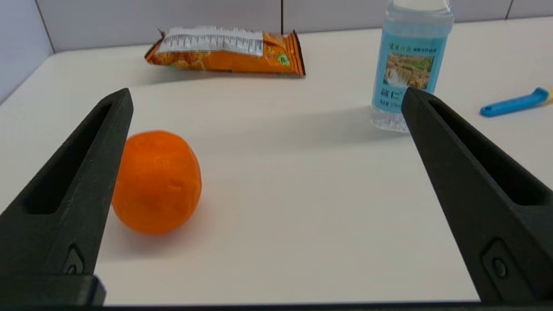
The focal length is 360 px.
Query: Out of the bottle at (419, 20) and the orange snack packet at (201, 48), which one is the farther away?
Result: My answer is the orange snack packet.
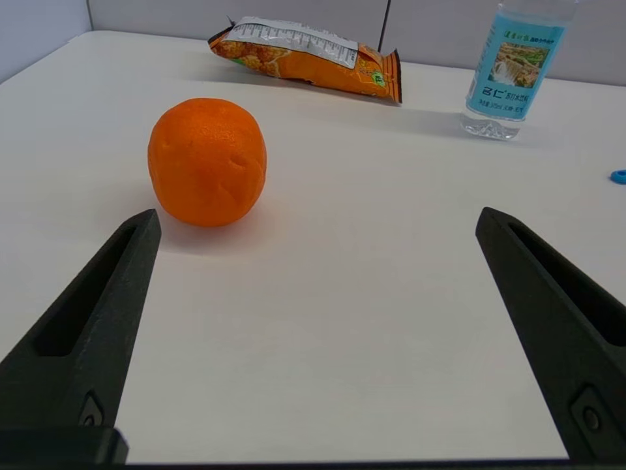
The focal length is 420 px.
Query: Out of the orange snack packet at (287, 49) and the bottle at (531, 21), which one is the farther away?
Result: My answer is the orange snack packet.
